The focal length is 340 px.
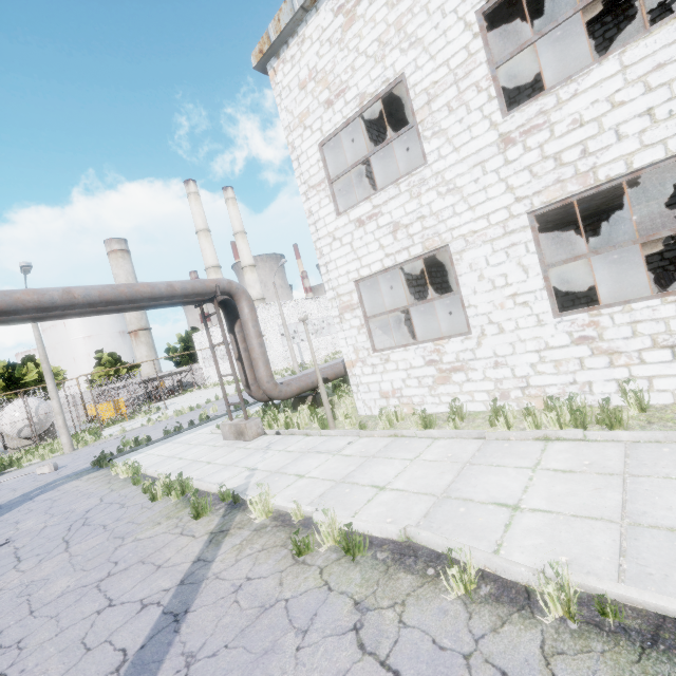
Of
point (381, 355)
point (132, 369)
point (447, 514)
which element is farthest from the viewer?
point (132, 369)

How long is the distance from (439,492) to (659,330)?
4615mm

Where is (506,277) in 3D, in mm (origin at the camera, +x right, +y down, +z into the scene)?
(3487, -1257, 6996)

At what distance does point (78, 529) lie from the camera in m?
7.11

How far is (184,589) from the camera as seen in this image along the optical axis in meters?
4.20

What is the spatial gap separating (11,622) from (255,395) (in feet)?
27.1

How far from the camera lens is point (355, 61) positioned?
833 centimetres

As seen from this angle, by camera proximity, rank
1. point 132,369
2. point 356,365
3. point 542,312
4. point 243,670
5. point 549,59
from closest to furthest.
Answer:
point 243,670, point 542,312, point 356,365, point 549,59, point 132,369

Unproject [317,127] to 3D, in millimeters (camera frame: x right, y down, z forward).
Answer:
(-575, -5884, 9438)

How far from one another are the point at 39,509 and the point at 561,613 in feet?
40.4

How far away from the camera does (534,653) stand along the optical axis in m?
2.43

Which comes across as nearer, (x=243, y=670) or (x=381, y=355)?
(x=243, y=670)

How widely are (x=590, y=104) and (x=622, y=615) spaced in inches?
280

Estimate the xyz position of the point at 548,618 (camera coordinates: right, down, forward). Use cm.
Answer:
(163, 217, 262)

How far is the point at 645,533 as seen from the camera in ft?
10.5

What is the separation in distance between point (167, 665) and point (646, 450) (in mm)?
6114

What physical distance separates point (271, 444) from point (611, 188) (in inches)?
447

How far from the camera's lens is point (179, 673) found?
9.96 feet

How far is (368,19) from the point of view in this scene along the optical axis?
26.0ft

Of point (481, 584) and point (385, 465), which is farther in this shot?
point (385, 465)

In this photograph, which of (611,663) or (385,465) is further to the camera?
(385,465)

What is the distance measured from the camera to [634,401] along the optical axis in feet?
18.8

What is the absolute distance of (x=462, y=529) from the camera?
3.95m
